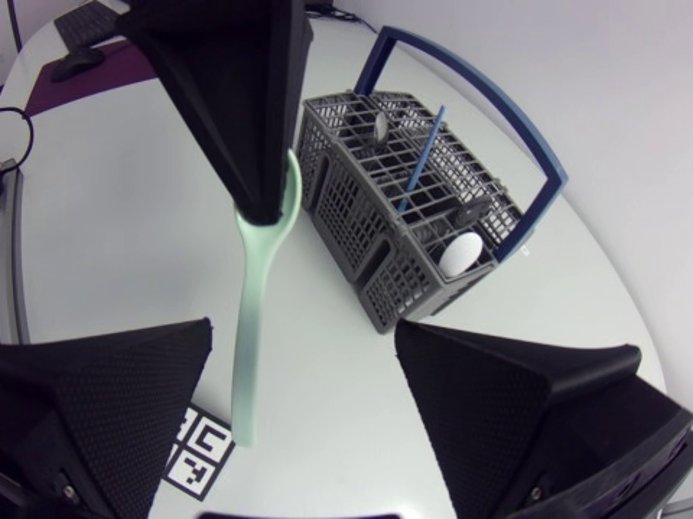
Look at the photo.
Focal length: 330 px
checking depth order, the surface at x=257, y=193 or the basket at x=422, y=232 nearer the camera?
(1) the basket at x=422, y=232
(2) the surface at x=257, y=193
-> 2
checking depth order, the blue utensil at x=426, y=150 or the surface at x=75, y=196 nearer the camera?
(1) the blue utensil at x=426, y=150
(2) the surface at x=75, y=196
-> 1
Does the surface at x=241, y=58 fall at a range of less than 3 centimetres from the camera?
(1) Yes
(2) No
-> 2
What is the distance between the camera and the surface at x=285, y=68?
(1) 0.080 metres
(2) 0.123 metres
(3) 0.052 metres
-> 1
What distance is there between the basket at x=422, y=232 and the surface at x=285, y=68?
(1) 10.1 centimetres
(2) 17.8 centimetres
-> 2
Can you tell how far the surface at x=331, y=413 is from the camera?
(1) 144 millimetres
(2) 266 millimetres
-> 2
